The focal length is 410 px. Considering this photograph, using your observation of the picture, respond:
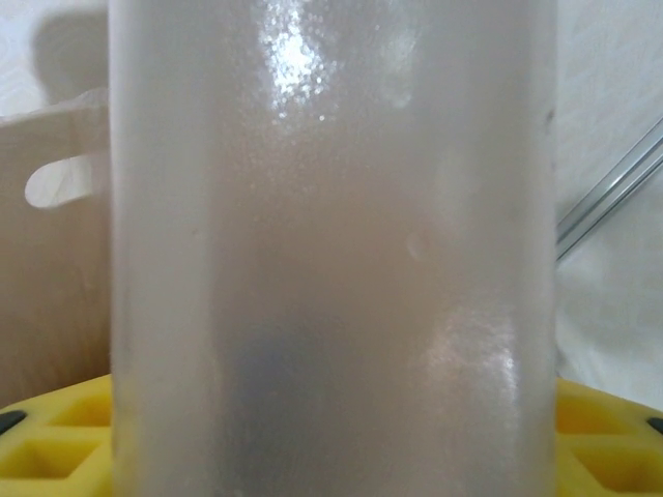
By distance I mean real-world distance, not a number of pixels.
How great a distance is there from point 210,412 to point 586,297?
666 mm

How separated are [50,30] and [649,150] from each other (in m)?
0.606

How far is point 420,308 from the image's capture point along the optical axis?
5.6 centimetres

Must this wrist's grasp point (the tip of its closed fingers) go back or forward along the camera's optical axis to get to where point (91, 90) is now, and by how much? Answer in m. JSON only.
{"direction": "forward", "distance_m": 0.147}

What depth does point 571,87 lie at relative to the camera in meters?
0.377

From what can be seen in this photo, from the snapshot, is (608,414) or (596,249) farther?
(596,249)

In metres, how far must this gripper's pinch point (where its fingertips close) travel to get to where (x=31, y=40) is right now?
0.243

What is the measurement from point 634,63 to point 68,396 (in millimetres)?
497

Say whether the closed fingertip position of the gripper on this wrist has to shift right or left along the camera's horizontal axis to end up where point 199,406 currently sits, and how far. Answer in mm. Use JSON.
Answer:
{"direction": "left", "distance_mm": 19}

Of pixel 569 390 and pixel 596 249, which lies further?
pixel 596 249

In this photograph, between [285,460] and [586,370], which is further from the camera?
[586,370]

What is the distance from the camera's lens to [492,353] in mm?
57

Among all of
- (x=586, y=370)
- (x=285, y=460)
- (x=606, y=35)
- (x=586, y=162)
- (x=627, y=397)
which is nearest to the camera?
(x=285, y=460)

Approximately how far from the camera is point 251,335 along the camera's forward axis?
0.055 metres

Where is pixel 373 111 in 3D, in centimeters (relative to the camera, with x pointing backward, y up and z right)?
(-5.6, 1.9, 0.6)

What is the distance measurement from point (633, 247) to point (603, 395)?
58.2 cm

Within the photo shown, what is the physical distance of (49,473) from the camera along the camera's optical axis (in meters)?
0.062

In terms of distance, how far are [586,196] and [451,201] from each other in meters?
0.601

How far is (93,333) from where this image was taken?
297mm

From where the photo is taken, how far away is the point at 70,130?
0.199m

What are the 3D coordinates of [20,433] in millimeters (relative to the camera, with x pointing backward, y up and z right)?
(-61, -28, -47)

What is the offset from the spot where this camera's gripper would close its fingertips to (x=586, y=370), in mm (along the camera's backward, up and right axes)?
(-497, -152, 378)

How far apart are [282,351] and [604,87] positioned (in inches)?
18.39

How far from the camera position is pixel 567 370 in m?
0.620

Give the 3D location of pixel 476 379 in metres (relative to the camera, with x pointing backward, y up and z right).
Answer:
(-0.056, -0.018, 0.020)

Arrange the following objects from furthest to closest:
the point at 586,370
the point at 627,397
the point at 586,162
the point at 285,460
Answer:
1. the point at 586,370
2. the point at 627,397
3. the point at 586,162
4. the point at 285,460

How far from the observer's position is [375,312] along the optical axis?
55 mm
